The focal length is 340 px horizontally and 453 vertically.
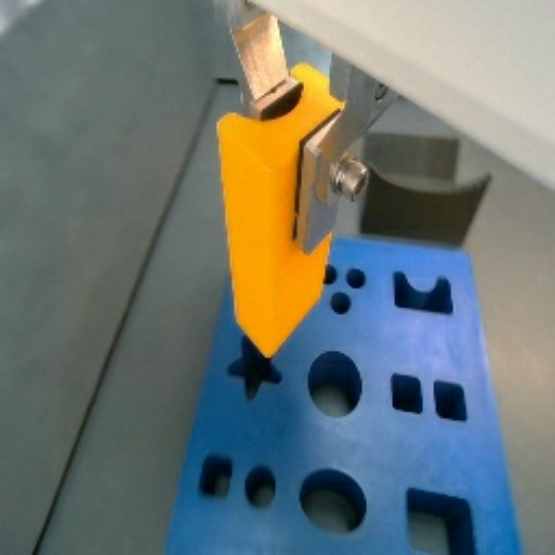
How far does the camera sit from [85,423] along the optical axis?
0.321 meters

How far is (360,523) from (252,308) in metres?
0.163

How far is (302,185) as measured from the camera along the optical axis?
0.123 meters

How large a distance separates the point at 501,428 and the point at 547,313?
0.119 meters

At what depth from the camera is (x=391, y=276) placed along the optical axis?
1.045 feet

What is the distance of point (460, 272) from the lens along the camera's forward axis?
316 mm

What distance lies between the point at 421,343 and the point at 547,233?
239mm

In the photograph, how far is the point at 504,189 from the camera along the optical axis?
0.430 metres

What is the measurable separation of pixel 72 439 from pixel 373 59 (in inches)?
13.50

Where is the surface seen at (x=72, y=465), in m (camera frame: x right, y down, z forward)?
(-0.180, 0.126, 0.305)

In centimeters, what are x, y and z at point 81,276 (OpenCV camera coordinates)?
(-19.0, -0.3, 33.7)

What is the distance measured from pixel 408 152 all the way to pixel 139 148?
1.123 ft

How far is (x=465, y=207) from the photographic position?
36.5cm

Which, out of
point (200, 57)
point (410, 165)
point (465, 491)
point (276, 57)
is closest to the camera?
point (276, 57)

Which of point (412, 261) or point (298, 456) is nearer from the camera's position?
point (298, 456)

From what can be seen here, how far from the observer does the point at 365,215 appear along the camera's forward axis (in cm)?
39.3

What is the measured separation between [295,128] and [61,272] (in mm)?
291

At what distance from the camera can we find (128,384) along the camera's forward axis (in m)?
0.337

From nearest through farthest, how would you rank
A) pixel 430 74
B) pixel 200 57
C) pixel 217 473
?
pixel 430 74, pixel 217 473, pixel 200 57

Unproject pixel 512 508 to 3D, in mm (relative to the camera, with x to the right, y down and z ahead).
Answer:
(162, 115, 225)

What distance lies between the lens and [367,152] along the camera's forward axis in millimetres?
444

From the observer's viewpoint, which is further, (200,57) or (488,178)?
(200,57)

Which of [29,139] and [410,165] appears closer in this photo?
[29,139]
